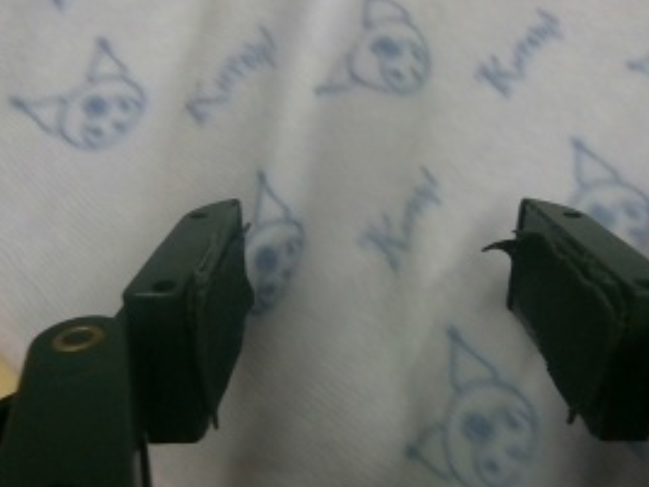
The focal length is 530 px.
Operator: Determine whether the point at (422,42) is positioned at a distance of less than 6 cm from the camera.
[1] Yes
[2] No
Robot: [2] No
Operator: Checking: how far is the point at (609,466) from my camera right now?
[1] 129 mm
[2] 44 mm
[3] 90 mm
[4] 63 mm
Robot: [3] 90 mm
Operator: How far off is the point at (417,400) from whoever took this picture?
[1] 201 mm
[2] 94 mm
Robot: [2] 94 mm
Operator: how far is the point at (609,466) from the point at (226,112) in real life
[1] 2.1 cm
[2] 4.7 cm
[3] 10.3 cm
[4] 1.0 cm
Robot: [3] 10.3 cm
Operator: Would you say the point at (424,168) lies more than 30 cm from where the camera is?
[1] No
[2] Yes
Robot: [1] No
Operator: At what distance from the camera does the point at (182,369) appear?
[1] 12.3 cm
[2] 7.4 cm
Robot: [2] 7.4 cm
